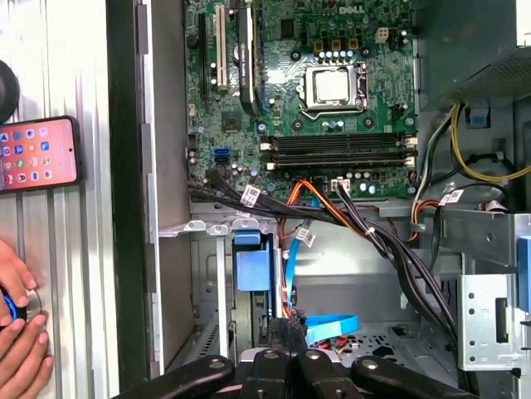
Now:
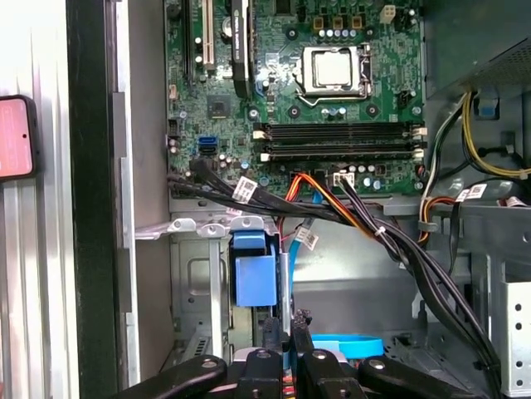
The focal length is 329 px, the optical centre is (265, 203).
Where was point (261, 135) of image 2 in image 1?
[268, 146]
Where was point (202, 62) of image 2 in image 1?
[216, 84]
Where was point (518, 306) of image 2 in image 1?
[471, 294]
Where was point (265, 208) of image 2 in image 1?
[268, 211]
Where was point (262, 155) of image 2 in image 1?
[268, 165]
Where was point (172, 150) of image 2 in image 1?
[192, 160]
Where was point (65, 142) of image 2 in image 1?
[102, 154]
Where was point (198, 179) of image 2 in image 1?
[213, 186]
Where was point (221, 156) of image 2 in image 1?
[234, 165]
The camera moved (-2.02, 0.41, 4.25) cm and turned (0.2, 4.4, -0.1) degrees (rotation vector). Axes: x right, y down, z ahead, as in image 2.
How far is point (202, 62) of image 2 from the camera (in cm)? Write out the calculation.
Same point in image 1: (216, 84)
Lens distortion: small
With the camera's turn undone = (216, 84) rotated by (-0.2, -4.4, 0.1) degrees = (190, 83)
Disparity in y = 83 - 62 = 21 px
Pixels from centre = 83 - 203 = -120 px
Depth = (focal length × move down - pixels from centre × move ahead) / disparity = (329 × 0.41 - (-120) × 4.25) / 21 = (134.89 - (-510)) / 21 = 644.89 / 21 = 30.7 cm
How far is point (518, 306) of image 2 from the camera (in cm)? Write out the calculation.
Same point in image 1: (471, 294)
Lens distortion: small
With the camera's turn undone = (471, 294) rotated by (-0.2, -4.4, 0.1) degrees = (437, 292)
Disparity in x = 437 - 518 = -81 px
Pixels from centre = 437 - 265 = 172 px
Depth = (focal length × move right - pixels from centre × move ahead) / disparity = (329 × (-2.02) - 172 × 4.25) / (-81) = (-664.58 - 731) / (-81) = -1395.58 / (-81) = 17.2 cm
